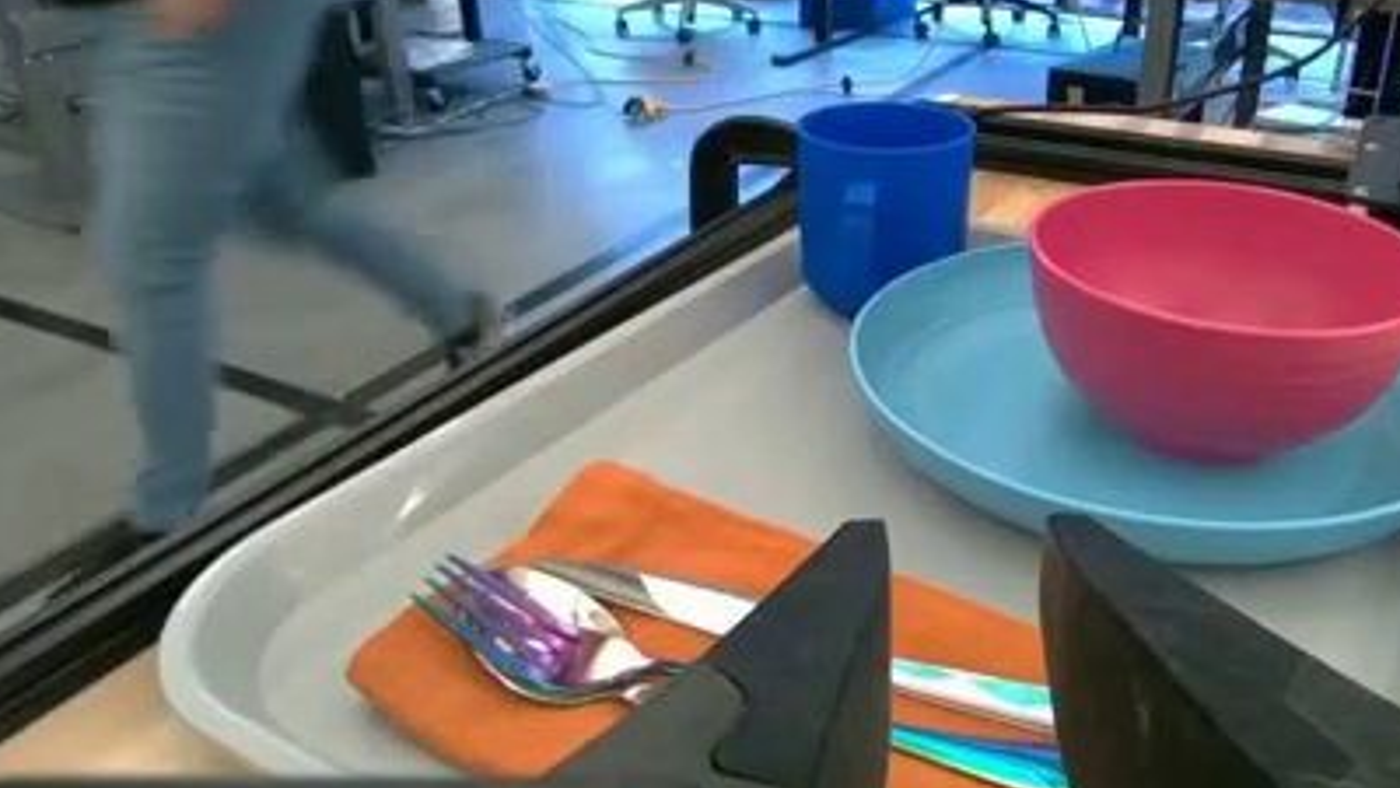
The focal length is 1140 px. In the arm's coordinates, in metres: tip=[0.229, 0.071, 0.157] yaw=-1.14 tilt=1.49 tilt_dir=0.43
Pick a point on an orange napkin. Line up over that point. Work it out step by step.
Orange napkin: at (628, 520)
Going straight down, the gripper lands: below the image
Gap right in the image: about -0.089 m
Gap up in the image: about 0.235 m
Image right, in the arm's axes = (cos(yaw), sin(yaw)) = (cos(-1.14), sin(-1.14)) = (0.418, -0.909)
Image up, in the arm's axes = (-sin(yaw), cos(yaw)) = (0.909, 0.418)
Move = gap right * image right + gap up * image up = -0.089 * (0.418, -0.909) + 0.235 * (0.909, 0.418) = (0.176, 0.179) m
New position = tip + move = (0.229, 0.071) + (0.176, 0.179) = (0.405, 0.250) m
Length of the move = sqrt(0.176^2 + 0.179^2) = 0.251 m
Lined up before the move (within 0.02 m)? 0.251 >= 0.02, so no
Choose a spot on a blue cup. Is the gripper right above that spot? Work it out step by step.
Blue cup: at (915, 183)
Going straight down, the gripper lands: below the image
Gap right in the image: about 0.011 m
Gap up in the image: about 0.416 m
Image right, in the arm's axes = (cos(yaw), sin(yaw)) = (cos(-1.14), sin(-1.14)) = (0.418, -0.909)
Image up, in the arm's axes = (-sin(yaw), cos(yaw)) = (0.909, 0.418)
Move = gap right * image right + gap up * image up = 0.011 * (0.418, -0.909) + 0.416 * (0.909, 0.418) = (0.383, 0.164) m
New position = tip + move = (0.229, 0.071) + (0.383, 0.164) = (0.612, 0.235) m
Length of the move = sqrt(0.383^2 + 0.164^2) = 0.417 m
Lined up (within 0.02 m)? 0.417 >= 0.02, so no
